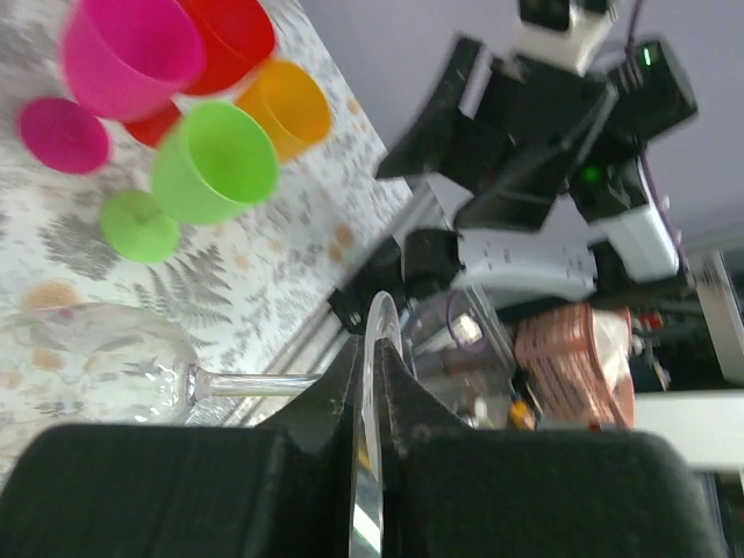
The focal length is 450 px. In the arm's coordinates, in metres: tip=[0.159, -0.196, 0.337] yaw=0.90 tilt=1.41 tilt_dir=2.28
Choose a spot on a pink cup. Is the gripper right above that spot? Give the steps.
Pink cup: pixel (133, 52)
Where the gripper would land: (48, 430)
Offset right in the image ≈ -0.050 m, ignoring height (the point only appears right of the landing spot because of the viewpoint)
Offset up in the image ≈ 0.271 m
Image right, in the arm's axes = (cos(yaw), sin(yaw)) = (cos(0.90), sin(0.90)) = (0.622, 0.783)
Image up, in the arm's axes = (-sin(yaw), cos(yaw)) = (-0.783, 0.622)
Move = offset right · image right + offset up · image up = -0.050 · (0.622, 0.783) + 0.271 · (-0.783, 0.622) = (-0.243, 0.129) m
Goal = tip + move = (0.159, -0.196) + (-0.243, 0.129) = (-0.084, -0.067) m
Distance to move = √((-0.243)² + 0.129²) = 0.275 m
Lined up (within 0.02 m)? 0.275 ≥ 0.02, so no
